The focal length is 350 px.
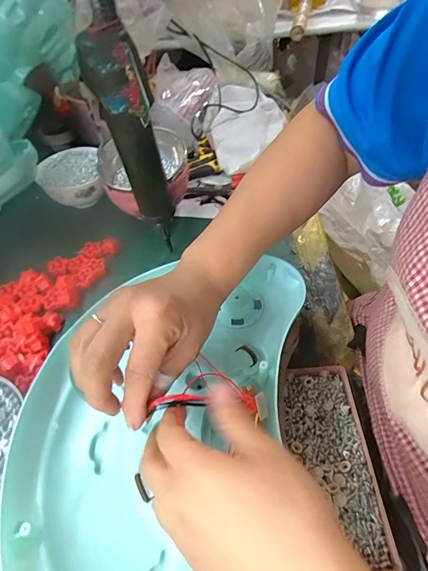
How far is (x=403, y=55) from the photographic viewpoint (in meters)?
0.24

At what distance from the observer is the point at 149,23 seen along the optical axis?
1.920 ft

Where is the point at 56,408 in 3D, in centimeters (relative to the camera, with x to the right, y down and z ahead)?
(-12.7, 9.9, 28.4)

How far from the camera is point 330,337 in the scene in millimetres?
378

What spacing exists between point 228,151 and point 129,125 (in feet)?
0.95

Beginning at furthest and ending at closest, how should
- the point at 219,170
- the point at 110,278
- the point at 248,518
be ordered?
the point at 219,170, the point at 110,278, the point at 248,518

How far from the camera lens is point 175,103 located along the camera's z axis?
58.6 cm

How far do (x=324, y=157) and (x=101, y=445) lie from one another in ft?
1.00

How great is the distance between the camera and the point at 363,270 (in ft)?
3.19

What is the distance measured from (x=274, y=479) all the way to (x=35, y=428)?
0.646 ft

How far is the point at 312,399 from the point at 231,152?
41.9cm

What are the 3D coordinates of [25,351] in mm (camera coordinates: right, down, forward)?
(-200, 71, 378)

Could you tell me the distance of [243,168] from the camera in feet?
1.87

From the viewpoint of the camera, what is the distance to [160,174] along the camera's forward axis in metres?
0.38

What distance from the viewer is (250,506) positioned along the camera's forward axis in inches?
6.05

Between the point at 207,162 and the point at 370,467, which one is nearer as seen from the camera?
the point at 370,467

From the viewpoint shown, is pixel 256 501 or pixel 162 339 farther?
pixel 162 339

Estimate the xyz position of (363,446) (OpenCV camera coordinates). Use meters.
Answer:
(0.127, 0.136, 0.292)

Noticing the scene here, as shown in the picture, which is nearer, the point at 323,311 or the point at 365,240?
the point at 323,311

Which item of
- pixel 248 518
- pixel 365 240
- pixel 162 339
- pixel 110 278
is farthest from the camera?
pixel 365 240

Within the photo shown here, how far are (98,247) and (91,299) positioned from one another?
0.08 meters

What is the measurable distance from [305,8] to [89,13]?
0.47m

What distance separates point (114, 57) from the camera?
11.03 inches
